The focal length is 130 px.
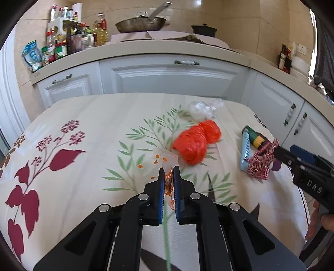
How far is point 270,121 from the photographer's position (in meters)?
0.51

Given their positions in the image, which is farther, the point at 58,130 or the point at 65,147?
the point at 58,130

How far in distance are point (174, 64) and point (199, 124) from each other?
0.44m

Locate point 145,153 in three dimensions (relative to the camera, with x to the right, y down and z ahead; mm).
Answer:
(-36, 20, 192)

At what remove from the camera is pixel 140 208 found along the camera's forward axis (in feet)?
0.23

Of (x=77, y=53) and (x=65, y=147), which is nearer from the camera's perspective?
(x=65, y=147)

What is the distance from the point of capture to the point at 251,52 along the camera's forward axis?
0.58 meters

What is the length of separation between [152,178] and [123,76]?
1.637 feet

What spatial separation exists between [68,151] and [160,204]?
0.21 metres

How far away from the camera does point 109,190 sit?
0.461ft

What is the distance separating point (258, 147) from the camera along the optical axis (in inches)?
7.97

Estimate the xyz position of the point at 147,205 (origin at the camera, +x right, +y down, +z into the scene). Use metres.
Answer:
(-0.014, 0.043, 0.075)

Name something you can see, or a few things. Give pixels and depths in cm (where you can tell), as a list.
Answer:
- light blue tube (245,148): 19.4 cm
- red checked ribbon (262,164): 14.9 cm
- flowered tablecloth (84,116): 26.8 cm
- crumpled orange bag (195,143): 16.0 cm
- clear crumpled bag (203,109)

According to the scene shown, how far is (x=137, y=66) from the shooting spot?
18.57 inches

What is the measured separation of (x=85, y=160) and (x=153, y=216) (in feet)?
0.54

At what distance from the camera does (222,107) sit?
33.0cm

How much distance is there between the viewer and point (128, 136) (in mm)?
219

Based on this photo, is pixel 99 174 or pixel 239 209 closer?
pixel 239 209
